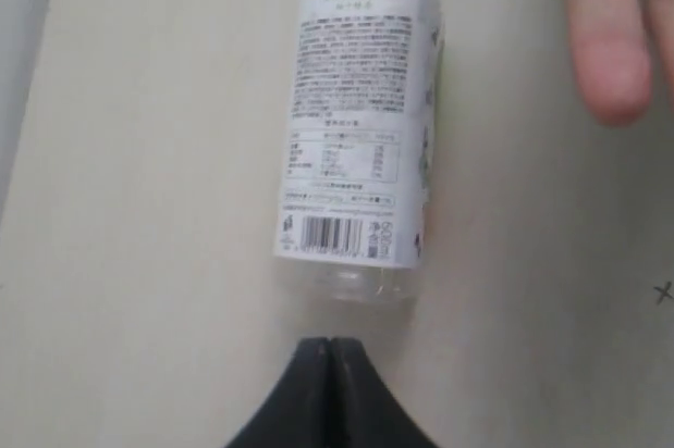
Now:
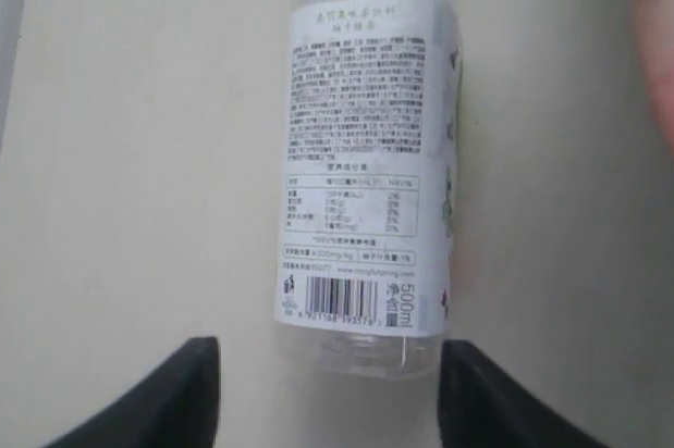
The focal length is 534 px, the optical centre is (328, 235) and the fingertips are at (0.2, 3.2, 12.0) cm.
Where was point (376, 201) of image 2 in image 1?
[364, 152]
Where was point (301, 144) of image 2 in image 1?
[303, 103]
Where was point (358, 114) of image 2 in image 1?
[353, 79]
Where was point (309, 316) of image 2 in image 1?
[304, 250]
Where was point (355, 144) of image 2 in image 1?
[349, 103]
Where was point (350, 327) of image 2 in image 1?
[337, 259]
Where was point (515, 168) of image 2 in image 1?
[485, 135]
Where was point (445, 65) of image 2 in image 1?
[428, 41]
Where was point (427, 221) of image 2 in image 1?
[406, 170]
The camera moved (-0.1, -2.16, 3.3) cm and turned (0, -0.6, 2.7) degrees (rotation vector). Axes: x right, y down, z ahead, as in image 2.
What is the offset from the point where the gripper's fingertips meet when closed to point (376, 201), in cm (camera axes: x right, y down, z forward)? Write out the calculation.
In image 1: (364, 152)
Lens distortion: small
With the camera's turn undone = (364, 152) rotated by (0, 0.6, -2.7) degrees = (366, 150)
Disparity in y = 150 - 201 = -51 px
Pixels from centre = 150 - 235 = -85 px
Depth = (focal length * move down - pixels from centre * move ahead) / disparity = (534 * (-2.16) - (-85) * 3.3) / (-51) = (-1153.44 - (-280.5)) / (-51) = -872.94 / (-51) = 17.1 cm
Right of the camera = (x - centre x) * depth / focal length = (376 - 328) * 17.1 / 534 = 1.5 cm
Down from the camera = (y - centre y) * depth / focal length = (201 - 235) * 17.1 / 534 = -1.1 cm
Offset = (right, down, depth) - fingertips = (1.5, -1.1, 17.1) - (0.2, 3.2, 12.0) = (1.3, -4.3, 5.1) cm
Between the fingers? no
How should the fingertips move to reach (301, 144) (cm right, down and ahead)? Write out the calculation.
In image 1: (303, 103)
Lens distortion: small
With the camera's turn undone = (303, 103) rotated by (0, 0.6, -2.7) degrees = (302, 104)
Disparity in y = 104 - 144 = -40 px
Pixels from centre = 104 - 235 = -131 px
Depth = (focal length * move down - pixels from centre * move ahead) / disparity = (534 * (-2.16) - (-131) * 3.3) / (-40) = (-1153.44 - (-432.3)) / (-40) = -721.14 / (-40) = 18.0 cm
Right of the camera = (x - centre x) * depth / focal length = (301 - 328) * 18.0 / 534 = -0.9 cm
Down from the camera = (y - centre y) * depth / focal length = (144 - 235) * 18.0 / 534 = -3.1 cm
Offset = (right, down, depth) - fingertips = (-0.9, -3.1, 18.0) - (0.2, 3.2, 12.0) = (-1.1, -6.3, 6.0) cm
Between the fingers? no
